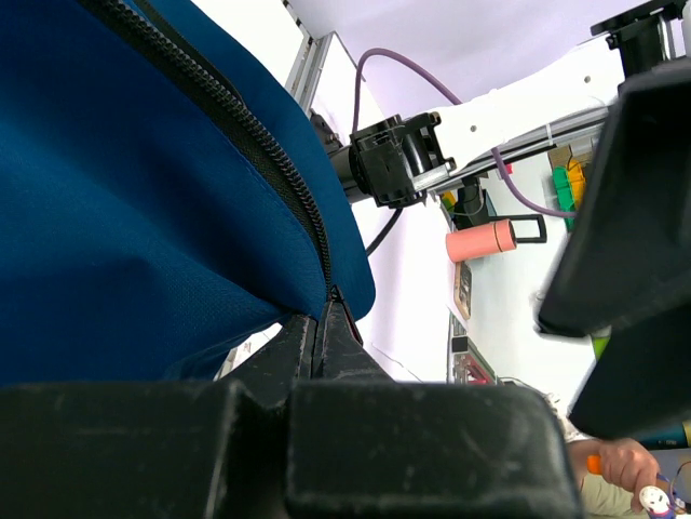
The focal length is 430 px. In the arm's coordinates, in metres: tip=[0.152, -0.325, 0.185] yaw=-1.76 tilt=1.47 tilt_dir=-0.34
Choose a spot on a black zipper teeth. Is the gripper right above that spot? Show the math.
Black zipper teeth: at (260, 135)
Spot straight below the gripper: (322, 311)
Error right in the image ≈ -0.054 m
Error up in the image ≈ 0.030 m
Image right, in the arm's axes = (cos(yaw), sin(yaw)) = (cos(-1.76), sin(-1.76)) = (-0.188, -0.982)
Image up, in the arm's axes = (-sin(yaw), cos(yaw)) = (0.982, -0.188)
Move = error right × image right + error up × image up = -0.054 × (-0.188, -0.982) + 0.030 × (0.982, -0.188) = (0.040, 0.047) m
New position = tip + move = (0.152, -0.325) + (0.040, 0.047) = (0.192, -0.278) m
Length of the move = √(0.040² + 0.047²) = 0.062 m
Lined up (within 0.02 m)? 0.062 ≥ 0.02, so no
